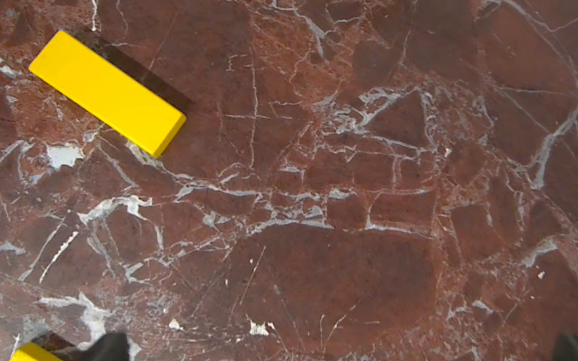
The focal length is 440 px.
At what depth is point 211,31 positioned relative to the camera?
303 mm

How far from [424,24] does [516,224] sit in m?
0.151

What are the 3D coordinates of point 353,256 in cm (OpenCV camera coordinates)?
(4.5, 4.5, 30.3)

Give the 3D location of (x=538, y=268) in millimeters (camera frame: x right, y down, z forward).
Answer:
(177, 57, 310)

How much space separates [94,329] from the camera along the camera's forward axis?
0.293 m

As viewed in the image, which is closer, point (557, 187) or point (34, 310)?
point (34, 310)

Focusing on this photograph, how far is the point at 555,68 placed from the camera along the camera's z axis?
315mm

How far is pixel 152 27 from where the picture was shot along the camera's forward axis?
301mm

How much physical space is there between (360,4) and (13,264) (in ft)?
0.879

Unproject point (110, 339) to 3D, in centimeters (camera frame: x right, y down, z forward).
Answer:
(-3.5, 2.9, 10.1)

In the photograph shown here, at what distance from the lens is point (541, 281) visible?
1.015 feet

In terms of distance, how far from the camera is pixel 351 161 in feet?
1.002

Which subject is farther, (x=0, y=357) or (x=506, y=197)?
(x=506, y=197)

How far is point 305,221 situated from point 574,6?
267 mm

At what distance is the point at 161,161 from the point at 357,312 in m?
0.156

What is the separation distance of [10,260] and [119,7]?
0.158 meters

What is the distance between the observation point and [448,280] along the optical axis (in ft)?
1.005

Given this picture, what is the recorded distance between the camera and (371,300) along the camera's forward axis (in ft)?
0.995

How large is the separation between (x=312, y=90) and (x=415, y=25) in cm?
9.2

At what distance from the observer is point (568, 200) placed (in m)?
0.312
